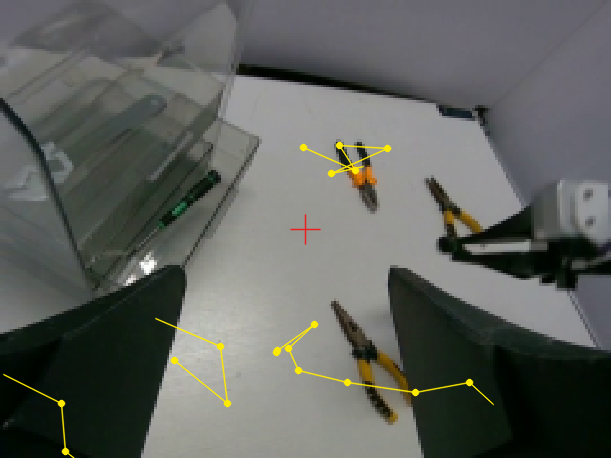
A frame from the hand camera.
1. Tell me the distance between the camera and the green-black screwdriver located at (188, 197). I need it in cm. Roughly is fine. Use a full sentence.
The camera is 44 centimetres from the green-black screwdriver located at (188, 197).
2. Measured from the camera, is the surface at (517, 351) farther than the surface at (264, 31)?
no
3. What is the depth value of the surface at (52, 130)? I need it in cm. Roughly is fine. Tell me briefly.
It's 37 centimetres away.
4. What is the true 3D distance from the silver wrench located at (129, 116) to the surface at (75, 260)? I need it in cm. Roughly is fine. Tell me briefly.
I get 19 centimetres.
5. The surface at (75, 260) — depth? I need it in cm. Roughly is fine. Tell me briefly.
Approximately 30 centimetres.
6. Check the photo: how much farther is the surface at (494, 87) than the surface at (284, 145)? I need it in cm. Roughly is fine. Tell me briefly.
23 centimetres behind.
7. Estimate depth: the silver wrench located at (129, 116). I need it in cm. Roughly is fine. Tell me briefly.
41 centimetres, roughly.
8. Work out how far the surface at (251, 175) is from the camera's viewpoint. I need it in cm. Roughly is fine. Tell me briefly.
Roughly 57 centimetres from the viewpoint.
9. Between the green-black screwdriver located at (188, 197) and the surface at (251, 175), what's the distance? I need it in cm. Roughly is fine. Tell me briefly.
Estimated: 15 centimetres.
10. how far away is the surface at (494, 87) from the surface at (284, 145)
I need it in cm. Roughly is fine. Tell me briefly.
It's about 56 centimetres.
